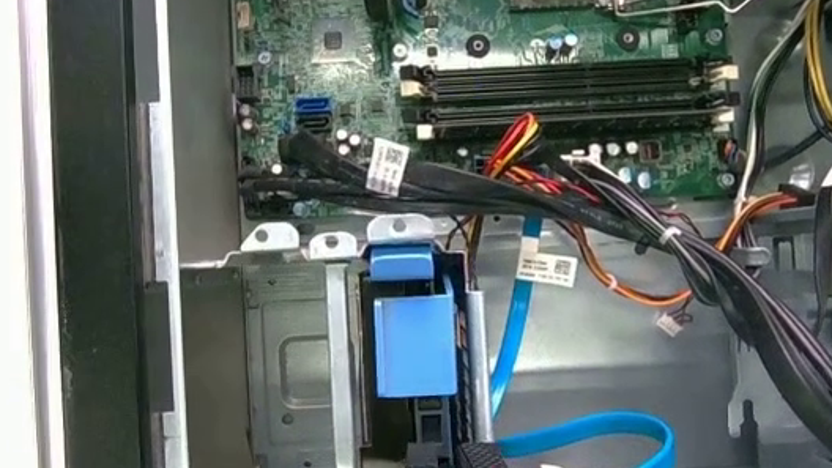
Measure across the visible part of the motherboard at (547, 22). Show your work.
Actual span ≈ 24.2 cm
Edge pixels: (234, 22), (725, 22)
Apparent span = 725 - 234 = 491 px
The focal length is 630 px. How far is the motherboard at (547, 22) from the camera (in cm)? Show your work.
Depth = focal length * actual span / apparent span = 630 * 24.2 / 491 = 31.1 cm
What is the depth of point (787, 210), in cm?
26.6
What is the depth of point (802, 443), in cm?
27.6
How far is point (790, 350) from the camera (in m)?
0.206
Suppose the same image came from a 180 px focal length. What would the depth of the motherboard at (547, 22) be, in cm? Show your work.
Depth = focal length * actual span / apparent span = 180 * 24.2 / 491 = 8.9 cm
